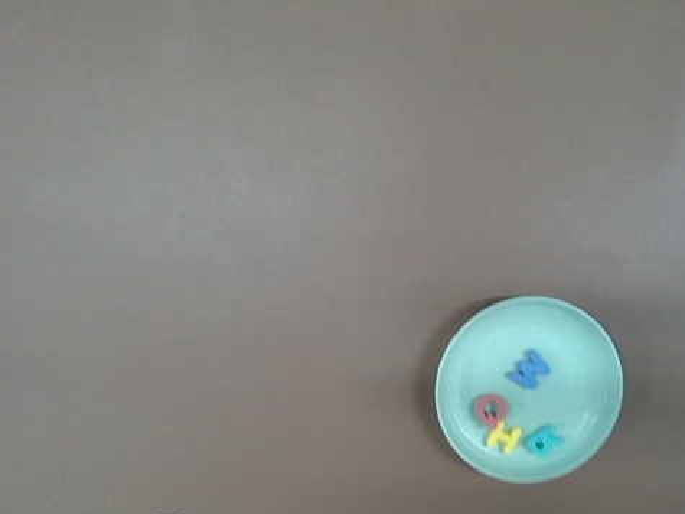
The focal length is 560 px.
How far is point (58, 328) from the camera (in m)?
0.59
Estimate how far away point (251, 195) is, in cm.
57.0
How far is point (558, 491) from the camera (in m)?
0.63
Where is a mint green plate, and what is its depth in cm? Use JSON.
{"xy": [561, 390], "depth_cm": 60.9}
